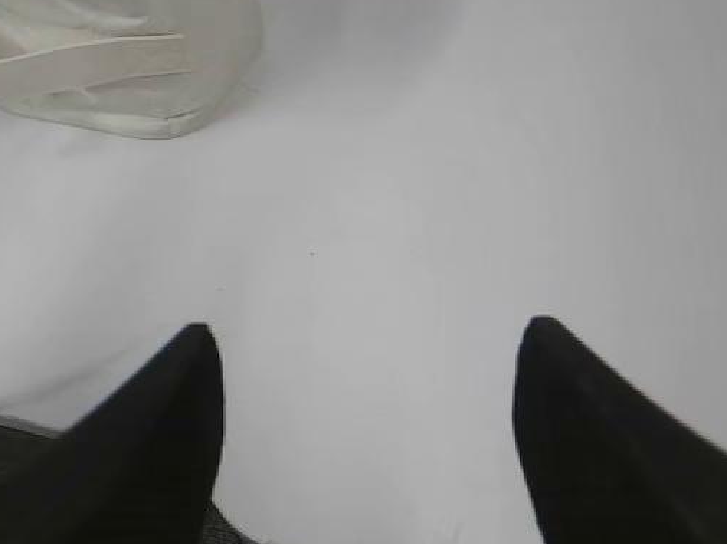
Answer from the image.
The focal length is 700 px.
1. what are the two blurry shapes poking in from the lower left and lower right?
the gripper's dark fingers
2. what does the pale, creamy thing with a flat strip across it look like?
a soft bag or pouch
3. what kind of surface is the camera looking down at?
it's a smooth, plain white surface, mostly empty.
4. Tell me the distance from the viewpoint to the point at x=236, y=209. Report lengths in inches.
16.3
